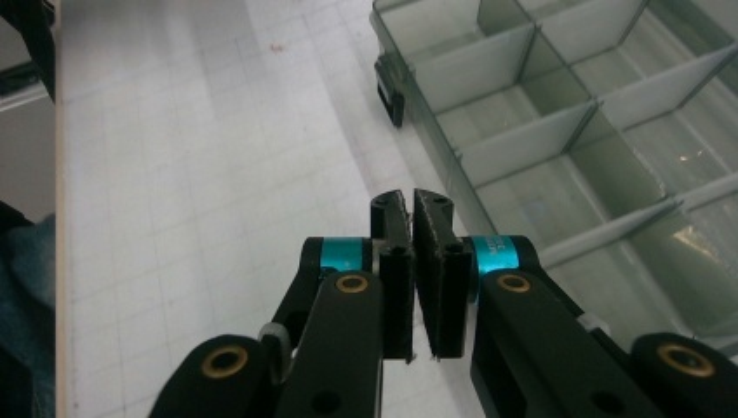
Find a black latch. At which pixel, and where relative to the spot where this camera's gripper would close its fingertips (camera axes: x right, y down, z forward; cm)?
(390,93), offset (0.2, -6.3, 7.1)

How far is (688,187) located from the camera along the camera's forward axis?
177mm

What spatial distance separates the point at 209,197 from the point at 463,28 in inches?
6.95

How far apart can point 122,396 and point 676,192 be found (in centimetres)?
27.3

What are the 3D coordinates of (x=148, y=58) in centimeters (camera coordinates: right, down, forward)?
(-15.0, -10.3, 25.7)

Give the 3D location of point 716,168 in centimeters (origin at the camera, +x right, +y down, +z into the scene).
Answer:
(16.5, -1.9, 17.9)

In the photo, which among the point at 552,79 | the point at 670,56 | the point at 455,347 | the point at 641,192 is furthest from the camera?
the point at 670,56

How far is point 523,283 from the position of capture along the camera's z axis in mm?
69

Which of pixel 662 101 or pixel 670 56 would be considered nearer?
pixel 662 101

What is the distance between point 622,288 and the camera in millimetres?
162

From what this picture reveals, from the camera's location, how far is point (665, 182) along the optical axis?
17.9 centimetres

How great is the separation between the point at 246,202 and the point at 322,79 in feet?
0.291

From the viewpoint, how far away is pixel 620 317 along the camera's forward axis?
0.158 m

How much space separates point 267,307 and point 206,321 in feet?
0.099

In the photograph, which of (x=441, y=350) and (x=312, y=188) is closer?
(x=441, y=350)

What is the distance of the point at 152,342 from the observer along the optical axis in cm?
17.9

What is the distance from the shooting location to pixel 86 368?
0.178 m

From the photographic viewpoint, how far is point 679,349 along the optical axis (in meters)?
0.054
